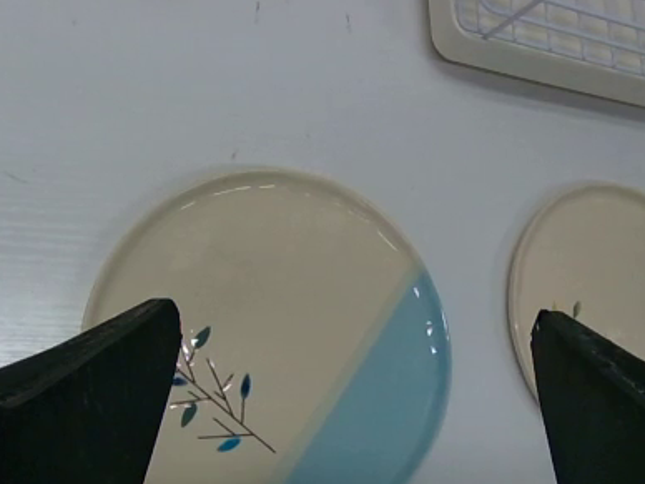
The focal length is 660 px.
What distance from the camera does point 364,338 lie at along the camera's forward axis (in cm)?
38.3

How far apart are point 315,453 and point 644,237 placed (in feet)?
1.01

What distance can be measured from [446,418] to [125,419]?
11.87 inches

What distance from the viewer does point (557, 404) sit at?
4.89 inches

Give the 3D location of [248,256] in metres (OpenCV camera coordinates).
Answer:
(-0.041, 0.008, 0.374)

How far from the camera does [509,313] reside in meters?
0.43

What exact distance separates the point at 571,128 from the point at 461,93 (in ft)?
0.33

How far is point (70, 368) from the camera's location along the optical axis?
0.10m

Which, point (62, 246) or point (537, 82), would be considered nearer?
point (62, 246)

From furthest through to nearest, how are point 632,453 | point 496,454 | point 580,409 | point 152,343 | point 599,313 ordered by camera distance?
point 599,313 > point 496,454 > point 152,343 > point 580,409 > point 632,453

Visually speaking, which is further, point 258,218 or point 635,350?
point 635,350

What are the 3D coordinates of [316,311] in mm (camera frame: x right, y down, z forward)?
(-3, 40, 378)

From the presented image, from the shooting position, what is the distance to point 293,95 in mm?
415

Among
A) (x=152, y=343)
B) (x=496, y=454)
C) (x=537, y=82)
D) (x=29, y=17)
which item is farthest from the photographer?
(x=537, y=82)

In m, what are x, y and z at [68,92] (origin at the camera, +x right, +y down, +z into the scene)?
(-0.137, -0.081, 0.366)

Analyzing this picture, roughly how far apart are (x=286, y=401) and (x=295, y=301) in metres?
0.06

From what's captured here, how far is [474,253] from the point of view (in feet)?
1.42

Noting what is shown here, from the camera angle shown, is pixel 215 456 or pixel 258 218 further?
pixel 258 218

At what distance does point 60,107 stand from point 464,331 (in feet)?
0.89

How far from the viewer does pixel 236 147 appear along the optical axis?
392mm

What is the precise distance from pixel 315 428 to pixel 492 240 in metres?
0.18

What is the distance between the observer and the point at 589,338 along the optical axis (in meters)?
0.12

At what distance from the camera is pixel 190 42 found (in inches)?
15.74
